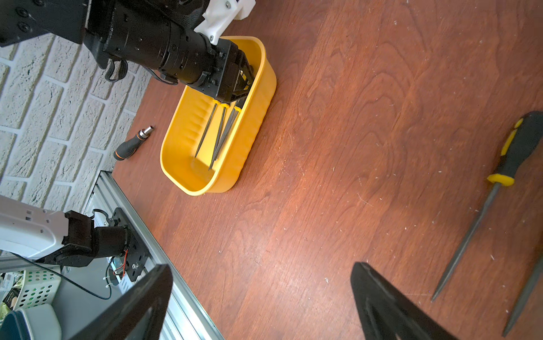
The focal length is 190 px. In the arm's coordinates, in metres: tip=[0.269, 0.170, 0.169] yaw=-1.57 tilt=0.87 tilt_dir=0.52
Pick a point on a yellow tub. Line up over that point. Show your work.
Yellow tub: pixel (185, 169)
Going straight down, the gripper lands at: (331, 244)
Error right in the picture ≈ -0.261 m
Error up in the picture ≈ 0.116 m
Picture right, in the arm's axes = (cos(yaw), sin(yaw)) = (cos(-1.57), sin(-1.57)) = (0.001, -1.000)
Picture up, in the arm's axes = (-sin(yaw), cos(yaw)) = (1.000, 0.001)
Move = error right × picture right + error up × picture up = -0.261 × (0.001, -1.000) + 0.116 × (1.000, 0.001) = (0.116, 0.261) m
Goal = tip + move = (0.269, 0.170) + (0.116, 0.261) = (0.385, 0.431) m
Length of the move = √(0.116² + 0.261²) = 0.286 m
Lined up before moving (within 0.02 m)? 0.286 ≥ 0.02, so no
